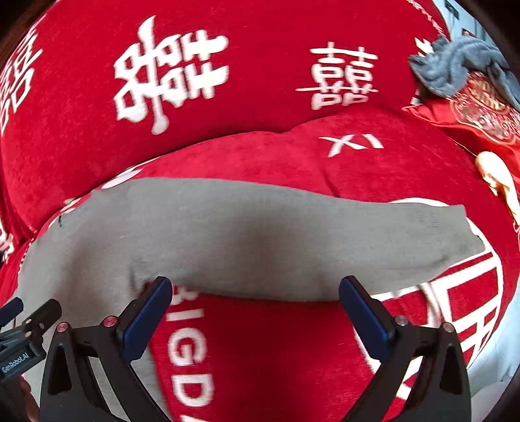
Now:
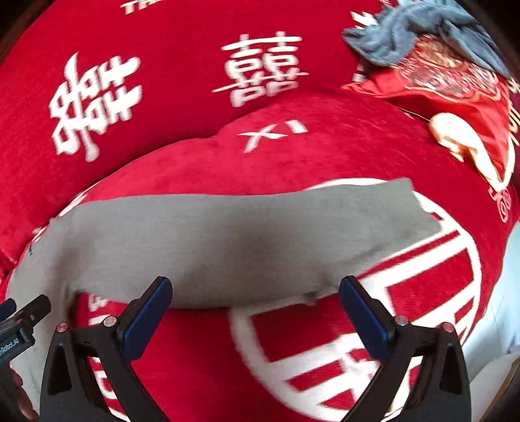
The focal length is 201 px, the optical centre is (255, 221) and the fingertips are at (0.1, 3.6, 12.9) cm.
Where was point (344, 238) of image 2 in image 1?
[422, 246]
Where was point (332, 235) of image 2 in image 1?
[414, 243]
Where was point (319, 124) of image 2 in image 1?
[392, 143]
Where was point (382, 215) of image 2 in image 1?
[448, 232]
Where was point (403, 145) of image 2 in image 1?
[456, 175]
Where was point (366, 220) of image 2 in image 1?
[437, 234]
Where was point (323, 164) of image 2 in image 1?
[402, 181]
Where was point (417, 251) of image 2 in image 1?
[467, 264]
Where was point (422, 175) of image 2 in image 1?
[469, 203]
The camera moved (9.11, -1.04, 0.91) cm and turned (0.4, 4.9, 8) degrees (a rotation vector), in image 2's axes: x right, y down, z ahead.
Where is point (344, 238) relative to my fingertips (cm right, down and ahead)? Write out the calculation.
In image 1: (422, 246)
Lens distortion: too large to triangulate
Depth ~ 16.1 cm
Right of the camera ~ 7.7 cm
Down from the camera ~ 1.5 cm
Offset = (right, down, depth) - fingertips = (7.7, 1.5, 16.1) - (0.1, 3.6, 12.9) = (7.6, -2.1, 3.2) cm
Would closing now pinch that exact spot? no
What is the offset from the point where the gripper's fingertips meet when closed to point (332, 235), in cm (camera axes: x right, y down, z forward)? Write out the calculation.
In image 1: (414, 243)
Lens distortion: too large to triangulate
Depth ~ 16.6 cm
Right of the camera ~ 6.7 cm
Down from the camera ~ 1.3 cm
Offset = (right, down, depth) - fingertips = (6.7, 1.3, 16.6) - (0.1, 3.6, 12.9) = (6.6, -2.3, 3.7) cm
Would closing now pinch that exact spot? no
